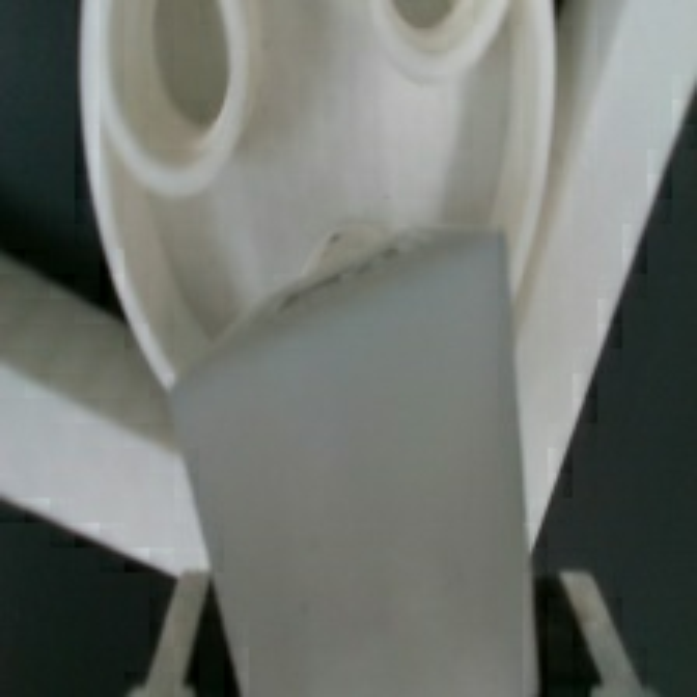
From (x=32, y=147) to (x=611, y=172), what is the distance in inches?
5.81

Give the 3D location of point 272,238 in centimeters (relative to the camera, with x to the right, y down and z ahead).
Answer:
(-2.3, -1.7, 13.9)

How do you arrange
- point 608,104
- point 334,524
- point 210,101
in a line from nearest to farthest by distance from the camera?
point 334,524, point 608,104, point 210,101

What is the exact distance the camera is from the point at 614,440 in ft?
0.525

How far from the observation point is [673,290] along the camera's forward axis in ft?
0.491

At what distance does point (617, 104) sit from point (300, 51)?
75mm

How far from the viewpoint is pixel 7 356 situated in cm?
11.9

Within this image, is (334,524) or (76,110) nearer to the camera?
(334,524)

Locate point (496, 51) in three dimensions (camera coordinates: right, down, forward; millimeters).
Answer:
(37, -42, 127)

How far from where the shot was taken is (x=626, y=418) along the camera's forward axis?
0.158 m

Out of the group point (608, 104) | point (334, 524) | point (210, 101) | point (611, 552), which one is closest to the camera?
point (334, 524)

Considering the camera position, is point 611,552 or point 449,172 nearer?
point 449,172

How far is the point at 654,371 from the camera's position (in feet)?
0.509

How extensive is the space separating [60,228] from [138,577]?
6.8 centimetres

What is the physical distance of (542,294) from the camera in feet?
0.387

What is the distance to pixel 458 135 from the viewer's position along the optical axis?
0.134 m

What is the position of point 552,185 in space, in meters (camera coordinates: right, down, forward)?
(0.049, -0.022, 0.122)

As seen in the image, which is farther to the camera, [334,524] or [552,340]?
[552,340]

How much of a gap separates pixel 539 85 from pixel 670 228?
0.062m

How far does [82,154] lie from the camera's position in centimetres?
13.5

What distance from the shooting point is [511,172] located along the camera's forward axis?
0.129 metres

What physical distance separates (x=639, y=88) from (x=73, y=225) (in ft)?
0.476
